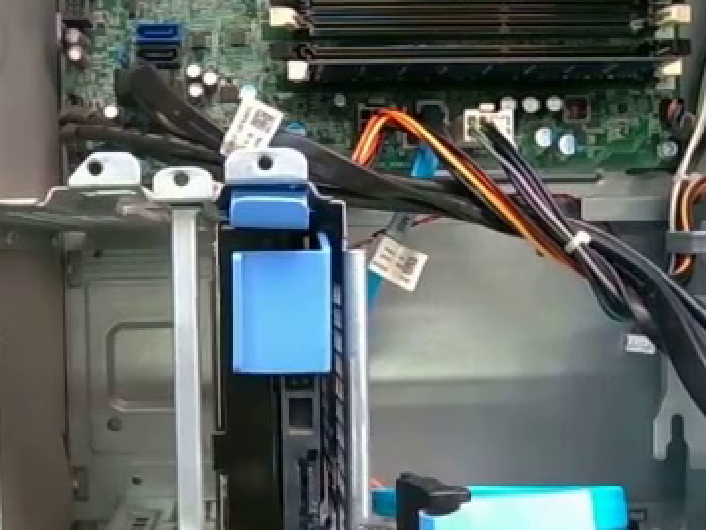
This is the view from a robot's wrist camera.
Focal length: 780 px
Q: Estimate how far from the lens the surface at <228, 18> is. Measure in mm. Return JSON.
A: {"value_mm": 303}
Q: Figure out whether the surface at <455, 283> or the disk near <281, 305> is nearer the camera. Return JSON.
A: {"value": "disk near <281, 305>"}
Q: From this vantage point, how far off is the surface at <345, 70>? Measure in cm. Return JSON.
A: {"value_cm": 29.1}
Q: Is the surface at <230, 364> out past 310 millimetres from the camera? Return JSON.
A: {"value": false}
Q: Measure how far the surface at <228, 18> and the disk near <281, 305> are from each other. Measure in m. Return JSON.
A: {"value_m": 0.175}
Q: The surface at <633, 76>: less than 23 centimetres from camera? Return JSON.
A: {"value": false}
